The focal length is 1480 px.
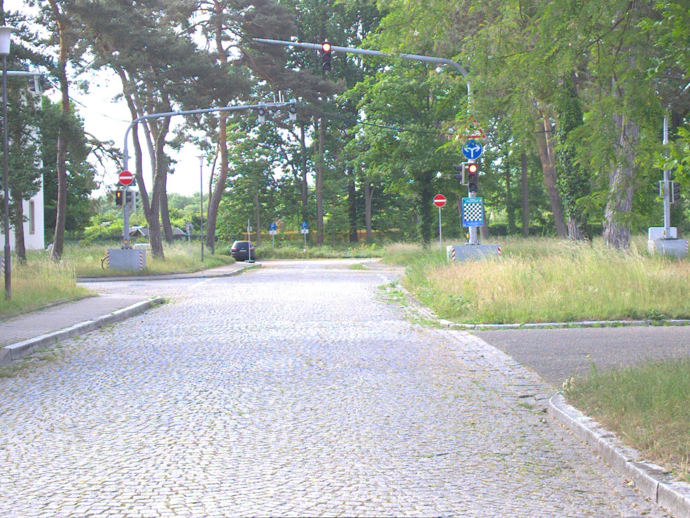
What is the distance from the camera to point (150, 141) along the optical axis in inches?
2657

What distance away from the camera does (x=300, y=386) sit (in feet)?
48.5

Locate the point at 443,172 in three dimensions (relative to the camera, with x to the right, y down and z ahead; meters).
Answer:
(4.91, -4.28, 74.01)

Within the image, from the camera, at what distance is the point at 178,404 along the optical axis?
13.3 metres

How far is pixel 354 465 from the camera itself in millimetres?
9791

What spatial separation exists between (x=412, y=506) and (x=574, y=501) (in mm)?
1042

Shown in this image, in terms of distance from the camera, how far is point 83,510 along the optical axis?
8216 mm

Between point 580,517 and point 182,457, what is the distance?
3081mm

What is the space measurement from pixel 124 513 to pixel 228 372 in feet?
26.4

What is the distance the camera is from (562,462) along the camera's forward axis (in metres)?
10.3

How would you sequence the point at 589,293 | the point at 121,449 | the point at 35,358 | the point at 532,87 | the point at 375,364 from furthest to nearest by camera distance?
1. the point at 589,293
2. the point at 35,358
3. the point at 375,364
4. the point at 532,87
5. the point at 121,449

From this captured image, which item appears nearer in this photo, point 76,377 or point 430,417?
point 430,417

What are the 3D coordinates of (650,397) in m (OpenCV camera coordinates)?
(2.39, 1.07, 11.59)

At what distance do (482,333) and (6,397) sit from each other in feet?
32.5

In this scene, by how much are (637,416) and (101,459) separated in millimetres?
3941

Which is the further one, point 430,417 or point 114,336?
point 114,336

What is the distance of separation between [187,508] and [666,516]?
270cm

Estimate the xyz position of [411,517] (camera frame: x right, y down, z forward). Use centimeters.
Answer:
(37, 140, 808)

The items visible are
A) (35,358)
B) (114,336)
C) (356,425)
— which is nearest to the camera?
(356,425)

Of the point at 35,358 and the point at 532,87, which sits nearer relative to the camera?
the point at 532,87

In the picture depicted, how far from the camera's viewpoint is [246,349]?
765 inches

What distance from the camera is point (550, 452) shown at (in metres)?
10.6

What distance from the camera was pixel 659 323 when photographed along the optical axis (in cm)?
2380
